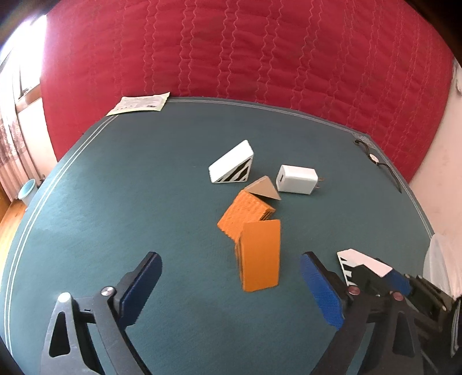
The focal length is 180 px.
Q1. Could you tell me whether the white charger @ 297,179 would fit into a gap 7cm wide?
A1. yes

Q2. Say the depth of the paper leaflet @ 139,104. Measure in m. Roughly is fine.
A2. about 0.34m

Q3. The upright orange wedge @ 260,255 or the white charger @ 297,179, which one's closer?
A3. the upright orange wedge

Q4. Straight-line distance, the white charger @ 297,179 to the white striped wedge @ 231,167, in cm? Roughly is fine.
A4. about 7cm

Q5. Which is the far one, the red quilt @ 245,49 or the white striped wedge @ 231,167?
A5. the red quilt

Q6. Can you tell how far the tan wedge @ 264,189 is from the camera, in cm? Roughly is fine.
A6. about 17cm

